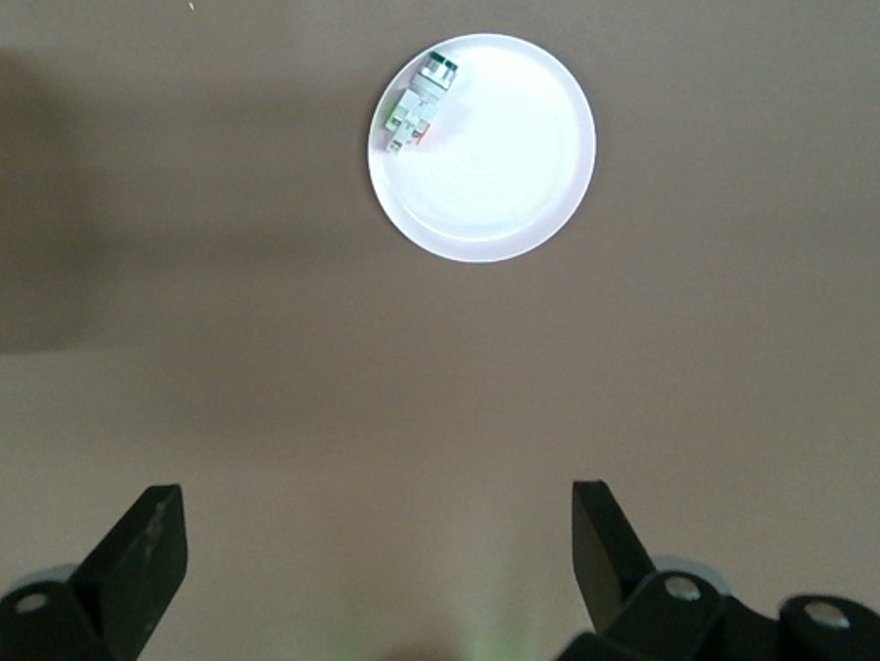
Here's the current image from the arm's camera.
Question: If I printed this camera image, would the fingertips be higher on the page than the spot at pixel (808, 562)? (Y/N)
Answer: Y

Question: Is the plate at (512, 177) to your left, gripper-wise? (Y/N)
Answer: N

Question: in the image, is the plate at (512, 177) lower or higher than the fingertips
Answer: higher

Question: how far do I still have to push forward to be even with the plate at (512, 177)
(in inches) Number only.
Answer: 15.7

